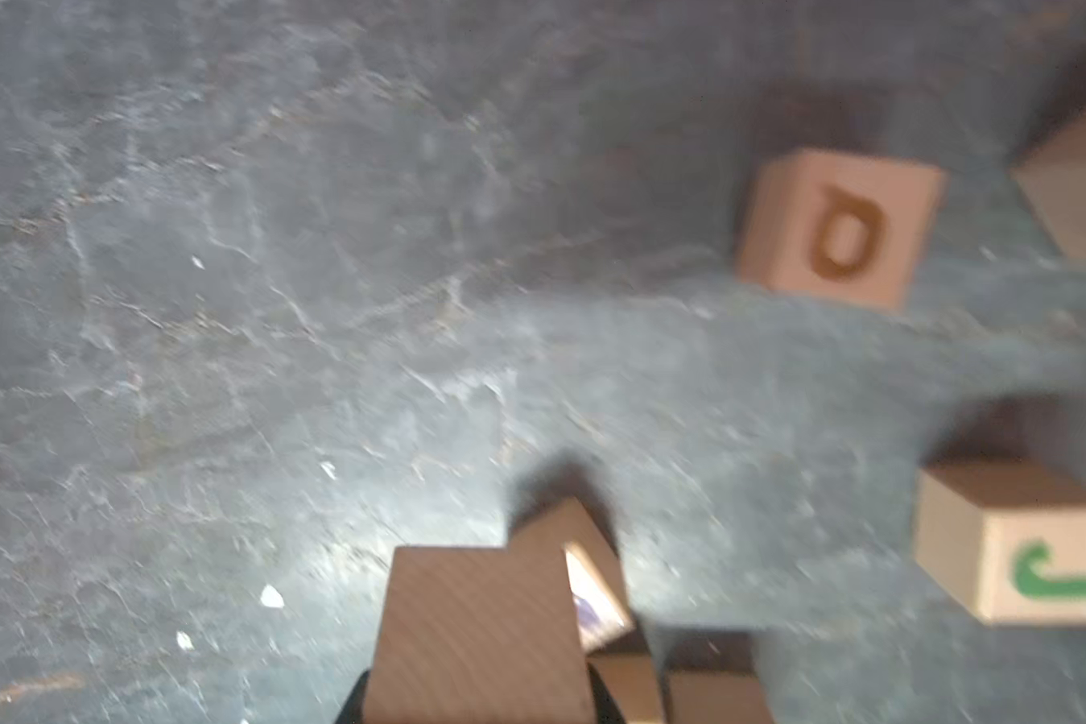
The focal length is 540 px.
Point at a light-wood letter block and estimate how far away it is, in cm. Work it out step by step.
Location: (478, 699)
Edges: (365, 695), (592, 695)
Span in pixels = 592 - 365 = 227 px
Real span ≈ 3.2 cm
Depth = focal length · real span / span in pixels = 540 · 3.2 / 227 = 7.6 cm
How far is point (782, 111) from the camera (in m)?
0.15
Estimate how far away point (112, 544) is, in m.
0.22
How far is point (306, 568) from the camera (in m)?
0.21
